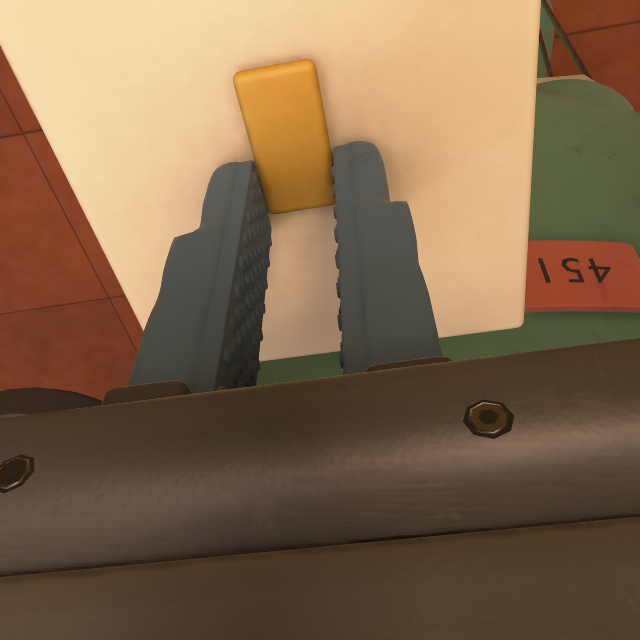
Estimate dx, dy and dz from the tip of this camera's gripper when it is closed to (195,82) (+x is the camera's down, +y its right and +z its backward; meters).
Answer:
(-0.020, -0.022, 0.017)

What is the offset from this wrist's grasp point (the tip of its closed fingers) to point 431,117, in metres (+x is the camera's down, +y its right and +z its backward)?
(-0.014, 0.030, 0.011)

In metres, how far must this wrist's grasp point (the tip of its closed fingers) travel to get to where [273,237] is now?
0.016

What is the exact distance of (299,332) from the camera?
0.594ft

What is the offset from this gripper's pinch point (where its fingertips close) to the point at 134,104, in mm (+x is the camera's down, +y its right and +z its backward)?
(-16, -36, 14)

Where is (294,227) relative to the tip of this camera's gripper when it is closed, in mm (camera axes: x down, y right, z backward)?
(8, -2, -8)

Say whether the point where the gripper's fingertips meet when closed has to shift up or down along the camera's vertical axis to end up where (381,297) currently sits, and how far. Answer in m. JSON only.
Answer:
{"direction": "down", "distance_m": 0.028}

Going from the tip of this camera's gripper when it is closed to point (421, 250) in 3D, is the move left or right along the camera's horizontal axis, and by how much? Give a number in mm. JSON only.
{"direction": "right", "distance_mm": 31}

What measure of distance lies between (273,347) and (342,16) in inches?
3.73

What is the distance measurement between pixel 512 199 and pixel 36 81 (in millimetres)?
113

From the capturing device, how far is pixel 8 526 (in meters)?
0.061

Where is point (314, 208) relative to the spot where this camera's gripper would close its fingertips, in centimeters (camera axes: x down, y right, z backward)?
(0.4, 0.3, -0.4)

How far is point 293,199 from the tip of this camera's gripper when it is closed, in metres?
0.004

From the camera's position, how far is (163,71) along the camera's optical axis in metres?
0.131

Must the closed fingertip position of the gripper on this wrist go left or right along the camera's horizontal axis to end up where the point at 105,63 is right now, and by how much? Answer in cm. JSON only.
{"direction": "left", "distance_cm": 4.1}

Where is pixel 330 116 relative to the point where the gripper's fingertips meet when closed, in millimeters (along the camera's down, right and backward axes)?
(-14, 7, 12)

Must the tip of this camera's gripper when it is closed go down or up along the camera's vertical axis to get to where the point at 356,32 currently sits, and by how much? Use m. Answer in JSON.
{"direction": "up", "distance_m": 0.027}

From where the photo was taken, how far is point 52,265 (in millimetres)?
1394

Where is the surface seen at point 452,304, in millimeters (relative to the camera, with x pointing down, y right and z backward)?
(-4, 38, -174)

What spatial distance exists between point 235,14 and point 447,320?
9.9 cm
